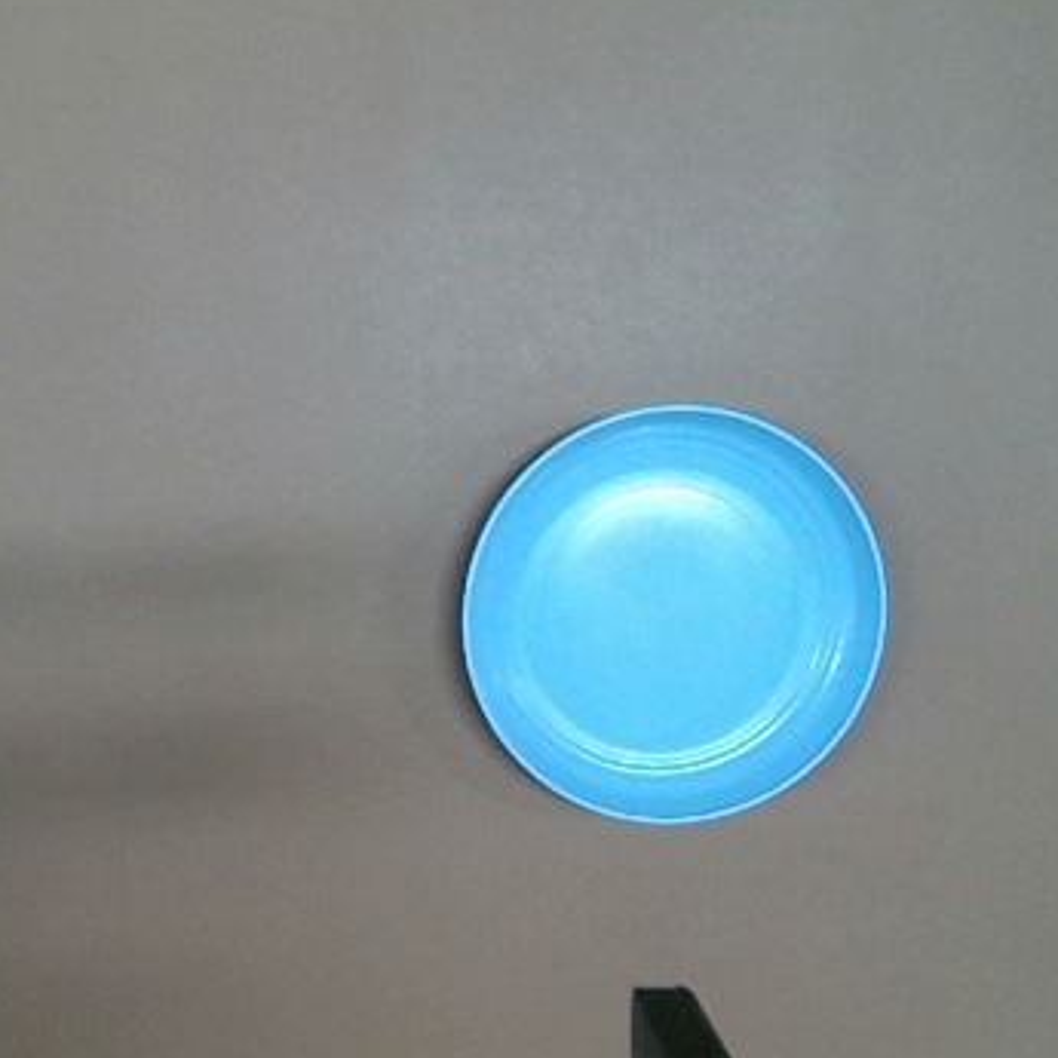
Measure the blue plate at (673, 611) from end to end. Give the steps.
True size ≈ 19.7 cm
Opposite edges: (461, 614), (887, 614)
Size in the image = 887 - 461 = 426 px
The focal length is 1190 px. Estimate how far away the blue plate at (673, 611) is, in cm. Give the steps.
Distance from the camera = focal length · true size / size in the image = 1190 · 19.7 / 426 = 55.0 cm
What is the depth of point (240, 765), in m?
0.582
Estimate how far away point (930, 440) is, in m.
0.558
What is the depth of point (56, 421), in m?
0.559
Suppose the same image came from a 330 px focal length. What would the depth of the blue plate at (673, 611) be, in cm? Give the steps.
Distance from the camera = focal length · true size / size in the image = 330 · 19.7 / 426 = 15.3 cm
